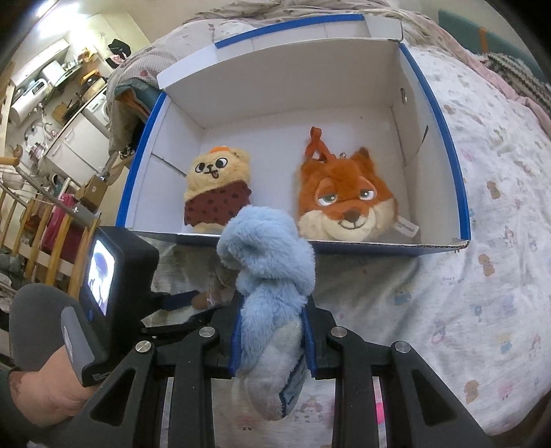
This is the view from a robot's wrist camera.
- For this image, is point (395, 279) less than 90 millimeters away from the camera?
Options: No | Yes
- No
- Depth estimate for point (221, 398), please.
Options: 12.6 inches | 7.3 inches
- 7.3 inches
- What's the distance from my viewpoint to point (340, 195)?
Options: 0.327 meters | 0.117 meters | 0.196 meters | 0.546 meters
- 0.196 meters
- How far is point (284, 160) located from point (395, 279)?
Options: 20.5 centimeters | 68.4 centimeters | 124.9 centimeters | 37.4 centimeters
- 20.5 centimeters
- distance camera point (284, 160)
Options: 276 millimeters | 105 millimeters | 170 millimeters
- 276 millimeters
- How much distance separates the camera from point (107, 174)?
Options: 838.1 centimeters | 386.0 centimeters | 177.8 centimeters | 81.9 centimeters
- 177.8 centimeters
